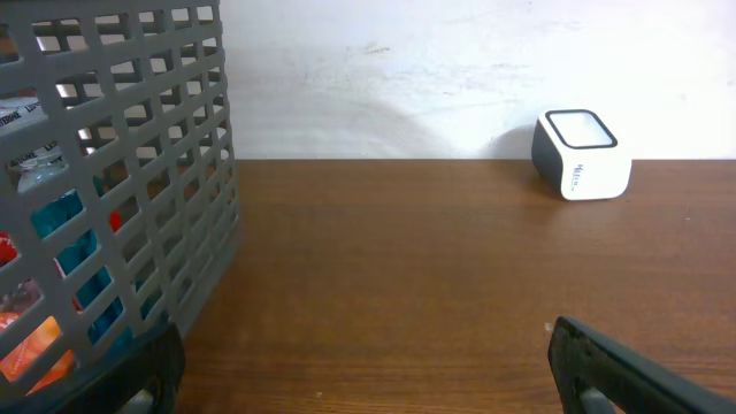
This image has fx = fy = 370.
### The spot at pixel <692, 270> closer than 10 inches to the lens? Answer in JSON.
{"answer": false}

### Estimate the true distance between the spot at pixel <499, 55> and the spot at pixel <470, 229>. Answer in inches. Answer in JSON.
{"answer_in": 10.9}

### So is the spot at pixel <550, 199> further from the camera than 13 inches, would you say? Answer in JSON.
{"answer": true}

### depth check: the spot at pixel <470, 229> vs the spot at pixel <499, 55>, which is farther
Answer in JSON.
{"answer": "spot at pixel <499, 55>"}

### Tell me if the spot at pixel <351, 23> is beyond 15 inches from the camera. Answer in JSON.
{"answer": true}

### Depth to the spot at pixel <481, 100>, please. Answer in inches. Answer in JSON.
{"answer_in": 22.8}

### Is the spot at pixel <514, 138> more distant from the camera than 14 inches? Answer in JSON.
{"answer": true}

